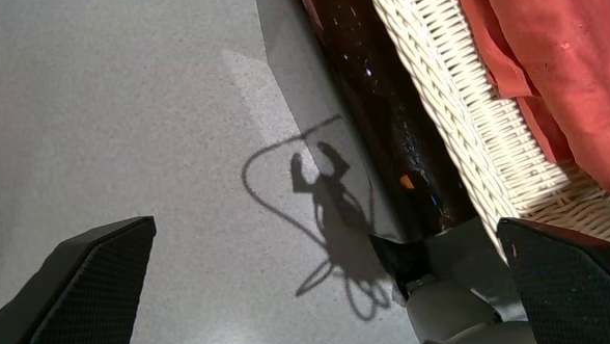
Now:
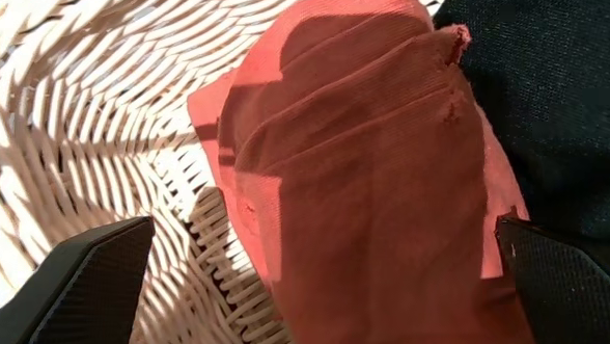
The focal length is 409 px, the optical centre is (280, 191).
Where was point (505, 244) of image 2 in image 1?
on the gripper
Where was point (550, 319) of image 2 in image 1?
on the gripper
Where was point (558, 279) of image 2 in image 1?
on the gripper
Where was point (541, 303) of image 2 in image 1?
on the gripper
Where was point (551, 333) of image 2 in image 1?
on the gripper
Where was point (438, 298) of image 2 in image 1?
out of view
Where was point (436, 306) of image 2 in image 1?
out of view
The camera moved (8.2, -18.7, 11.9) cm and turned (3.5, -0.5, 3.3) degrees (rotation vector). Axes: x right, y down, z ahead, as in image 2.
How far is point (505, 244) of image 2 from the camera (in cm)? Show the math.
Match in image 1: it moves with the camera, so can't triangulate
Estimated depth: about 7.4 cm
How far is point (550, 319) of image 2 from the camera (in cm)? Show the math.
Match in image 1: it moves with the camera, so can't triangulate
Estimated depth: about 6.3 cm
